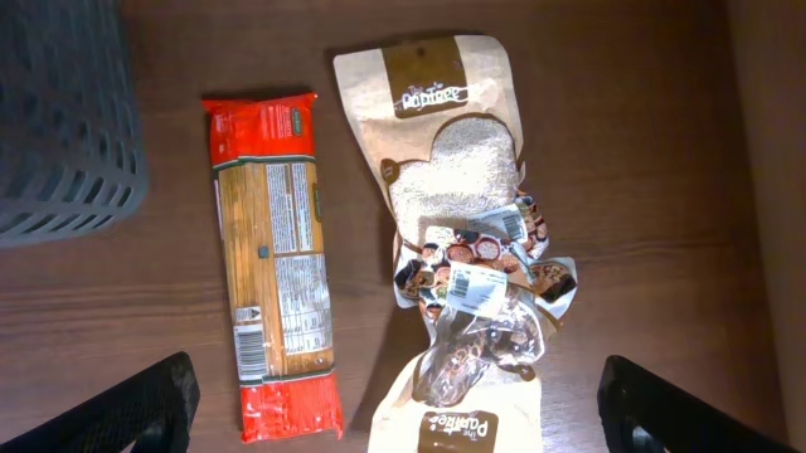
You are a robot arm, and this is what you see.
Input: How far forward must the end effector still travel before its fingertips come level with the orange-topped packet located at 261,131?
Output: 26.9 cm
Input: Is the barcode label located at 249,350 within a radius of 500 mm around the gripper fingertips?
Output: Yes
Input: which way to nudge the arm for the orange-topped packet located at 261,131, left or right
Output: Left
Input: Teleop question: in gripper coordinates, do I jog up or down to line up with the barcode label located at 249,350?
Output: Down
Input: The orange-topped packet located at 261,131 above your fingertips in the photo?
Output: Yes
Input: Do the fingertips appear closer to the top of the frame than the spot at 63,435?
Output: Yes
